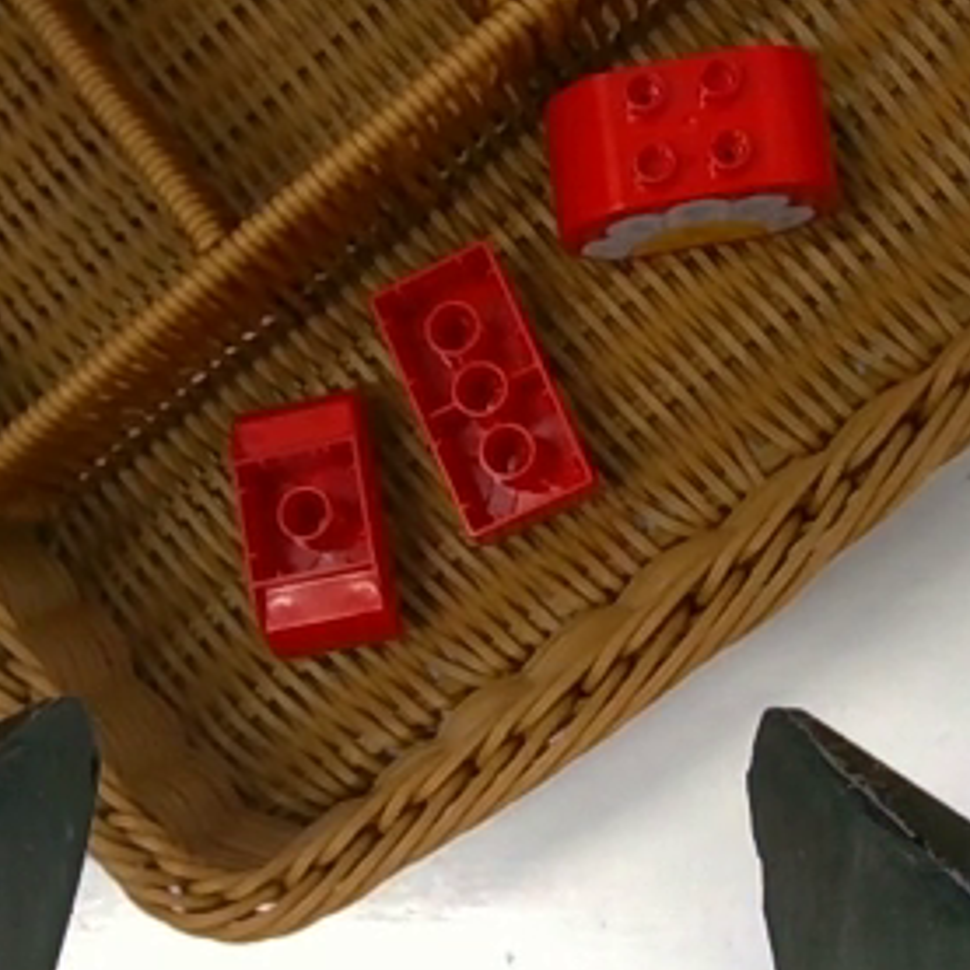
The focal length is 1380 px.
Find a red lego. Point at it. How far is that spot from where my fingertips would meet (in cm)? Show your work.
Where the fingertips would meet: at (416, 742), depth ≈ 14.9 cm
Red lego: at (705, 148), depth ≈ 29.5 cm
Ahead = object depth − fingertip depth = 29.5 − 14.9 = 14.6 cm
Right of the fingertips ≈ 5.7 cm
Down from the fingertips ≈ -10.9 cm
Straight-line distance = √(ahead² + right² + down²) = √(14.6² + 5.7² + (-10.9)²) = 19.1 cm
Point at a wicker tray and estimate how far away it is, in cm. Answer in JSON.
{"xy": [54, 236], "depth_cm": 36.5}
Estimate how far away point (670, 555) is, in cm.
32.0
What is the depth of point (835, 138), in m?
0.330
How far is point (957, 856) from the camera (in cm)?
9.9
